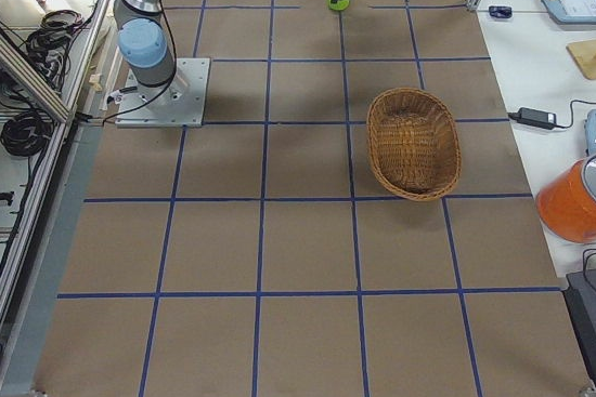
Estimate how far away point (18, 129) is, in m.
1.947
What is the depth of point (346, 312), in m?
0.923
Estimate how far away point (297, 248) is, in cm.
100.0
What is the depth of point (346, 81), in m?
1.256
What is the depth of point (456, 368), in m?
0.867
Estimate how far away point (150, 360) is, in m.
0.879
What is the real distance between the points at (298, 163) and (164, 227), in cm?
38.9
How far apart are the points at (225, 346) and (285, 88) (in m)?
0.729
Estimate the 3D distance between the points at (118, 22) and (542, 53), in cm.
137.9
